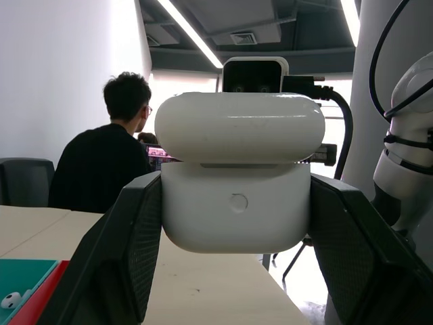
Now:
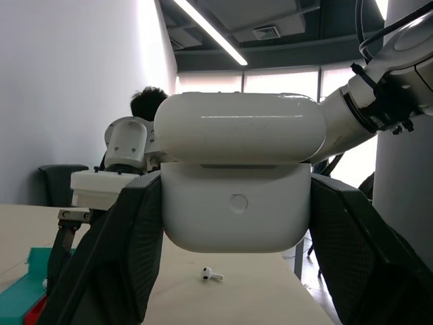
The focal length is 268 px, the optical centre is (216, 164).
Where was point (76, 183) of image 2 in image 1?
moved
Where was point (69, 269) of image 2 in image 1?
on the gripper
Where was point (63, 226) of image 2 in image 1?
moved
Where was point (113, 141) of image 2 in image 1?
moved
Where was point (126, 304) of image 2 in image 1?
on the gripper
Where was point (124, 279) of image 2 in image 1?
on the gripper
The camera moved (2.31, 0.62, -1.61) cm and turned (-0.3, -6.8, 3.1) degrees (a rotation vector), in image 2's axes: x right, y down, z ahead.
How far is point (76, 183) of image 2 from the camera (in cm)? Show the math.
In image 1: it moved, so can't triangulate
Depth ≈ 21.6 cm
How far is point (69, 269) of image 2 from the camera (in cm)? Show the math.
In image 1: it moves with the camera, so can't triangulate
Depth ≈ 5.9 cm
